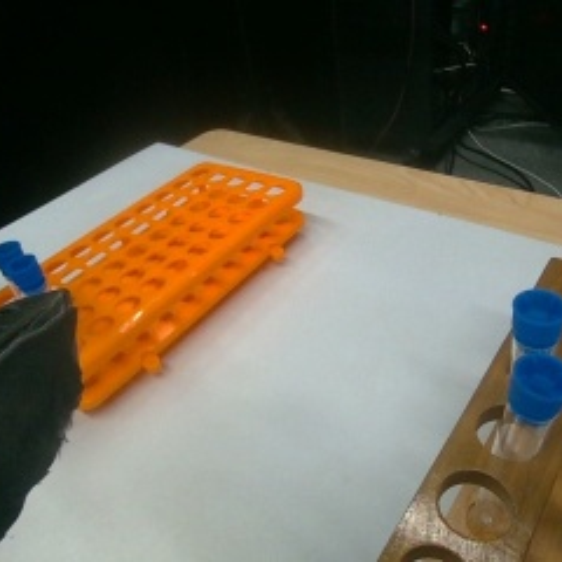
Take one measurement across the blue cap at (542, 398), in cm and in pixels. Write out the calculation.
Physical span ≈ 1.9 cm
Opposite edges: (542, 357), (542, 422)
Apparent span = 422 − 357 = 65 px
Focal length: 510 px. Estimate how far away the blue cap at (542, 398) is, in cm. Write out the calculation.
Distance = focal length × physical span / apparent span = 510 × 1.9 / 65 = 14.9 cm
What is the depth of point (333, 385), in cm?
31.3
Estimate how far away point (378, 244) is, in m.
0.415
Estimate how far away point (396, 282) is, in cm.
37.6
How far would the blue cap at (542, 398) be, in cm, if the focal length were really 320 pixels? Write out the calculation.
Distance = focal length × physical span / apparent span = 320 × 1.9 / 65 = 9.4 cm
